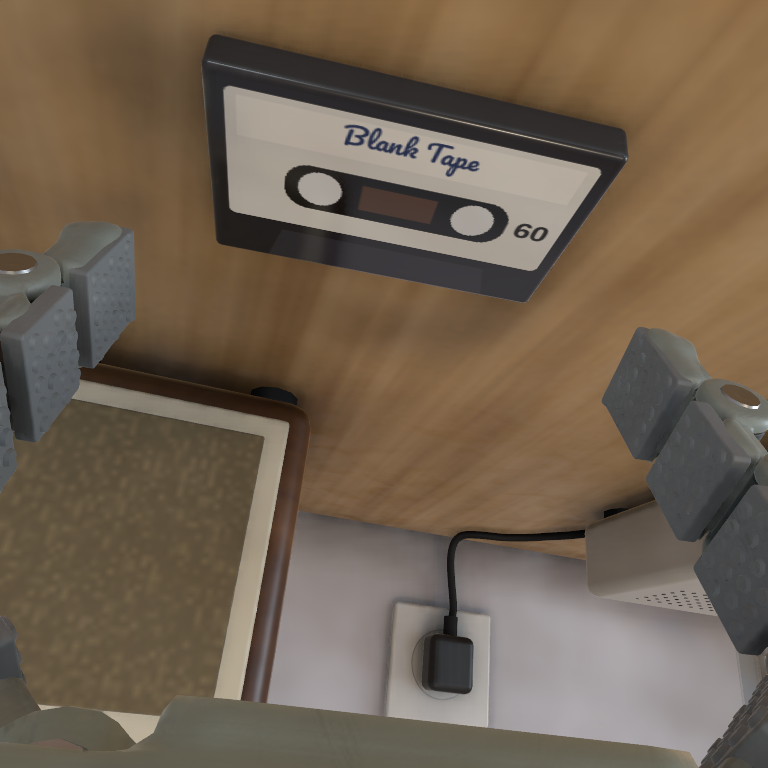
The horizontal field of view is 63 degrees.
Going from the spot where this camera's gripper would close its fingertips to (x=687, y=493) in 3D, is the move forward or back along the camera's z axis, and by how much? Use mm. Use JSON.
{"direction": "back", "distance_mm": 28}

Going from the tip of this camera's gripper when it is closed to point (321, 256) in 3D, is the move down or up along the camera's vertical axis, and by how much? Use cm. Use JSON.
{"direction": "up", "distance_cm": 2.4}

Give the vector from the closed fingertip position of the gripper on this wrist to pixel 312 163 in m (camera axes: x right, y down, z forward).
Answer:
(-0.019, -0.040, 0.008)

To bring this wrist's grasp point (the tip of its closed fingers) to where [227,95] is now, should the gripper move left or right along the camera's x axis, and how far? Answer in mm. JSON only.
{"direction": "left", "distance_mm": 36}

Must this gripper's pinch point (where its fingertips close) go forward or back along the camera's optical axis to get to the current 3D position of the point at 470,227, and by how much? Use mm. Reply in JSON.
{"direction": "forward", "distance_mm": 23}

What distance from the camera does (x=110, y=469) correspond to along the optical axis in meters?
0.253

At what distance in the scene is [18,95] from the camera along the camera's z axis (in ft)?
0.528

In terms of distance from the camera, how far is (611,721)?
1.711 feet

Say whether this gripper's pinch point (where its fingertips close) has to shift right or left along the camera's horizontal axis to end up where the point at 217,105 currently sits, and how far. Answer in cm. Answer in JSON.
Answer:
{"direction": "left", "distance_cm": 3.9}

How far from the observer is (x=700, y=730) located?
1.776 ft

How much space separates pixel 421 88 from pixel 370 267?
6.0 cm

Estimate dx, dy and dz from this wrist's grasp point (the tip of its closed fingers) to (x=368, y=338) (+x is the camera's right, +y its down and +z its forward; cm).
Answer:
(-0.7, -0.3, 10.4)

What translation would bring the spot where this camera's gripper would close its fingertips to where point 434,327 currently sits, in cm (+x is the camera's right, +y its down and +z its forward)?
(1.9, -0.7, 9.2)

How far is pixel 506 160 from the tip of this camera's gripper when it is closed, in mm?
48

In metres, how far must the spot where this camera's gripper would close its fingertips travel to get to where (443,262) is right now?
0.047

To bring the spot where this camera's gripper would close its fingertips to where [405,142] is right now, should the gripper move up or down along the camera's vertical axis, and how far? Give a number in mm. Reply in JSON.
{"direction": "up", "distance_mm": 42}

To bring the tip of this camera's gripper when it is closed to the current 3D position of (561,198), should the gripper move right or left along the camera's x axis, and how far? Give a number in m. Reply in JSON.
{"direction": "right", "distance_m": 0.044}

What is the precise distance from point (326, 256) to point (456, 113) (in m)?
0.063

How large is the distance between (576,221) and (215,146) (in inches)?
3.73

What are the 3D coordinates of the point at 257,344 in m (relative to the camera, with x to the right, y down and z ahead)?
(-0.054, -0.017, 0.266)
